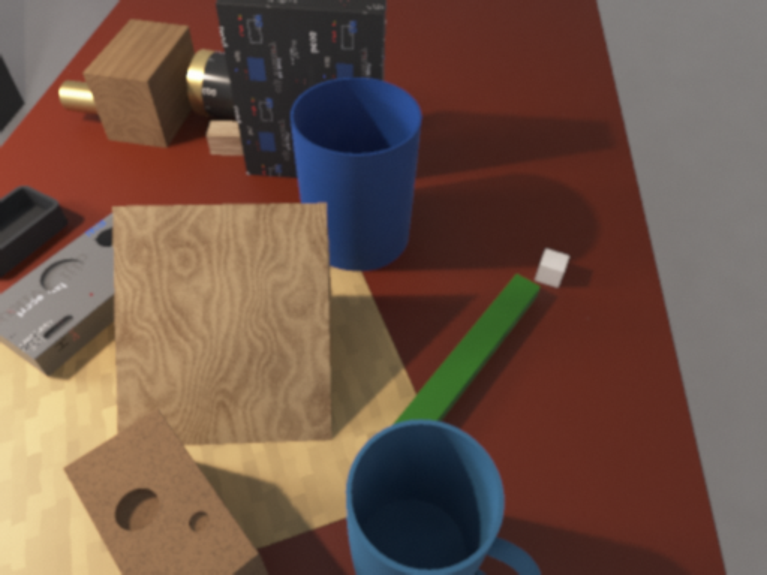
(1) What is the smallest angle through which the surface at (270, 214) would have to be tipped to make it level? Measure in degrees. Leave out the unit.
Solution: 39
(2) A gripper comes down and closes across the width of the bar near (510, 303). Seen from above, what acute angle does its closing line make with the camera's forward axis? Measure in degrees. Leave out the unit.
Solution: 53
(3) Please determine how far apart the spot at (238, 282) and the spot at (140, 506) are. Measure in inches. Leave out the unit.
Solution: 6
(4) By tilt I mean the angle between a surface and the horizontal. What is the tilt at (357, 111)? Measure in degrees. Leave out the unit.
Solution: 89
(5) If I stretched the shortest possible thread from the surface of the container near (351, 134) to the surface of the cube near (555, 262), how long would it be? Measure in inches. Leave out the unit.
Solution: 5
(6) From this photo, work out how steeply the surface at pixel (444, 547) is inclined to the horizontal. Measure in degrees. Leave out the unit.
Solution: 0
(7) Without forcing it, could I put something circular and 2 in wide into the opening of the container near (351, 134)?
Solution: yes
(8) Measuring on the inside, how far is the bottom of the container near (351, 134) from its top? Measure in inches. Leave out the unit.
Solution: 5
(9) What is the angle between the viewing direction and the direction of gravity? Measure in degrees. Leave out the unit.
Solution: 39
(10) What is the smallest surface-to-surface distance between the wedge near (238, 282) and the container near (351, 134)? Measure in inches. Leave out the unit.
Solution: 1
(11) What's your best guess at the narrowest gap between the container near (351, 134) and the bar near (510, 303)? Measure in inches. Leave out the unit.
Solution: 4
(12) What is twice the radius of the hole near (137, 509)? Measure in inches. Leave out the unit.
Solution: 1
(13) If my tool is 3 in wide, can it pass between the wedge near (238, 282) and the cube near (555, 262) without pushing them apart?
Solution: yes
